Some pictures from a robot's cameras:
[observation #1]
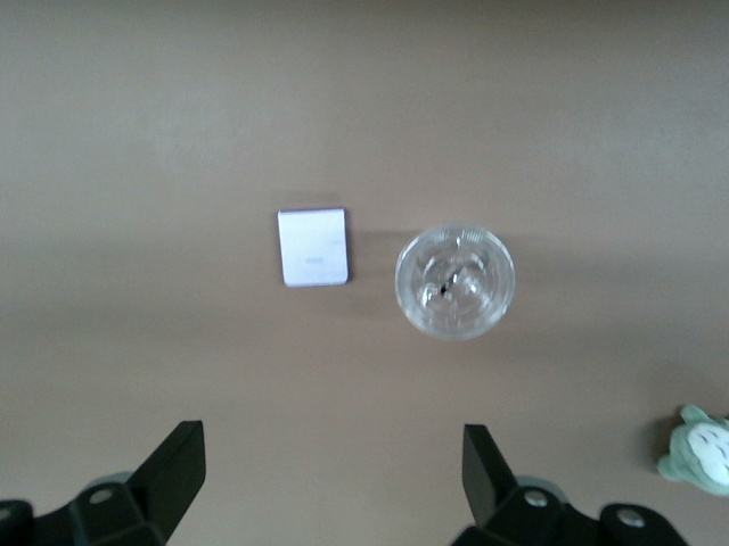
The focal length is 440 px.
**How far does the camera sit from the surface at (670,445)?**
51.1 centimetres

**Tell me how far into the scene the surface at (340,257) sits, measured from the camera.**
50.6 centimetres

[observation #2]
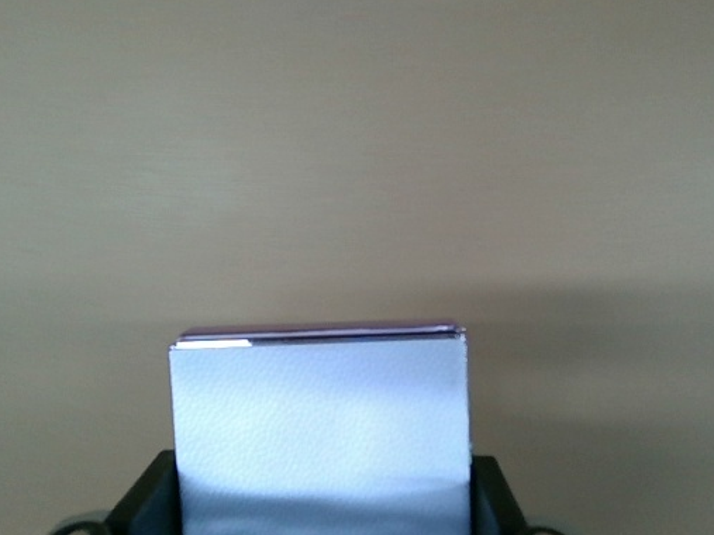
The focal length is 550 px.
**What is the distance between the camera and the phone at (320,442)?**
13.5 centimetres

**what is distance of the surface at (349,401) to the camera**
13.5 centimetres

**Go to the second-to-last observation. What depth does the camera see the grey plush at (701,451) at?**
47.4 centimetres

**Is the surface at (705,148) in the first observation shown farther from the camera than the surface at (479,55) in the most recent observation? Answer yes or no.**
yes

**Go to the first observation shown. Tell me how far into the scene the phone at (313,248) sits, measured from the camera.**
50.7 centimetres

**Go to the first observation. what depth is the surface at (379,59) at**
46.6 centimetres

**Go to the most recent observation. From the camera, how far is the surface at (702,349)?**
21.0 centimetres

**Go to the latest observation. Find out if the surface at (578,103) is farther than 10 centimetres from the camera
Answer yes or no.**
yes

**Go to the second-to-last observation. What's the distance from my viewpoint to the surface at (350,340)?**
53.6 centimetres

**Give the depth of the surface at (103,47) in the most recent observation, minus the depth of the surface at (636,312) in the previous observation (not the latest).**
-28.4 centimetres

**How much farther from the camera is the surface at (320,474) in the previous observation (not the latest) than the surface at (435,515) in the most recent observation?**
44.6 centimetres

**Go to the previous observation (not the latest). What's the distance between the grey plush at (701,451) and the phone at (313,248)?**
47.9 centimetres

